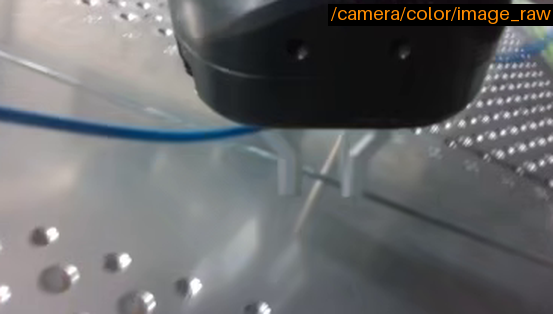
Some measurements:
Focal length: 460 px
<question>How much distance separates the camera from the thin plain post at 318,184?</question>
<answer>17.9cm</answer>
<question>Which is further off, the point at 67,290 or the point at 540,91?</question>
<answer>the point at 540,91</answer>
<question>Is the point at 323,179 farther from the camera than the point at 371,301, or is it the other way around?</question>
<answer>the point at 323,179</answer>
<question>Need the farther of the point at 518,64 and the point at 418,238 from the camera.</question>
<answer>the point at 518,64</answer>
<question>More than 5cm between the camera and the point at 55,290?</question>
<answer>yes</answer>
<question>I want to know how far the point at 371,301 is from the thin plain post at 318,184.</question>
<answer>5.2cm</answer>
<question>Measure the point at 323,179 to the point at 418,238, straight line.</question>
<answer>4.3cm</answer>
